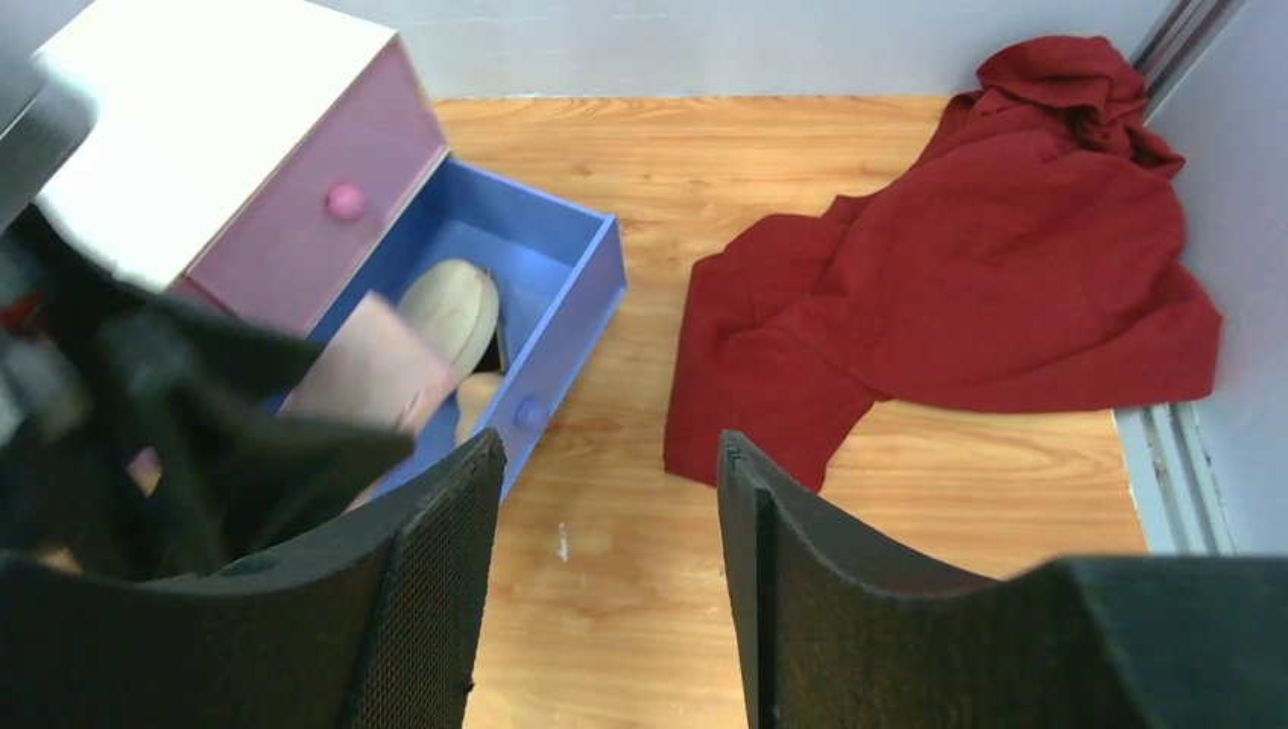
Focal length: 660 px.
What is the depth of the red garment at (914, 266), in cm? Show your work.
Real span ≈ 38.3 cm
Edges: (684, 323), (1178, 203)
Span in the image = √((1178 − 684)² + (323 − 203)²) = 508 px
Depth = focal length × real span ÷ span in the image = 660 × 38.3 ÷ 508 = 49.8 cm
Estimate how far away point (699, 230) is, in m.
0.54
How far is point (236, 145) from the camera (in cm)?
29.1
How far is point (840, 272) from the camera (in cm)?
47.1
